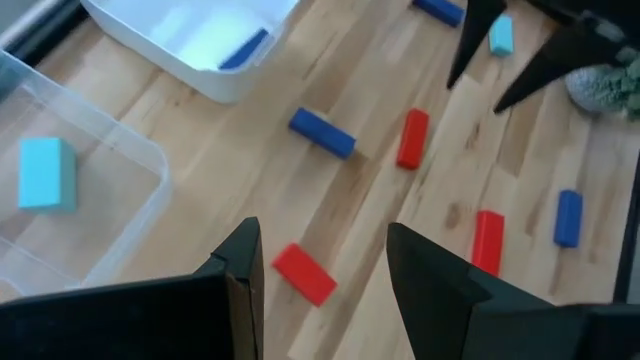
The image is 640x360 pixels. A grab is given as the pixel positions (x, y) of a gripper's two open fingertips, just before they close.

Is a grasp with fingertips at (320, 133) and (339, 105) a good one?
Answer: No

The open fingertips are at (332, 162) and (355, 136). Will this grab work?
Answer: Yes

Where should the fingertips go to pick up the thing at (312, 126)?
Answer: [[311, 151], [330, 119]]

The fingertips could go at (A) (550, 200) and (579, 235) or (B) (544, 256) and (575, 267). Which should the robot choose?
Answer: A

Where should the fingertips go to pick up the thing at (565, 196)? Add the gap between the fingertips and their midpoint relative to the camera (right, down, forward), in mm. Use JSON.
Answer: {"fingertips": [[556, 248], [563, 187]], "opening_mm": 89, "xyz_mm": [322, 46, 435]}

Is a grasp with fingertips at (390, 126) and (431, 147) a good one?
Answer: Yes

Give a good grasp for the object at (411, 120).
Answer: [[393, 133], [426, 147]]

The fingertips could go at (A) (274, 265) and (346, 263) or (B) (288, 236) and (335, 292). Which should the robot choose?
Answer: B

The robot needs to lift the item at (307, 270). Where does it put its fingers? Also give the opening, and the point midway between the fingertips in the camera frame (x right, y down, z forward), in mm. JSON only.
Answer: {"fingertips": [[284, 293], [319, 255]], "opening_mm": 52, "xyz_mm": [-20, 93, 332]}

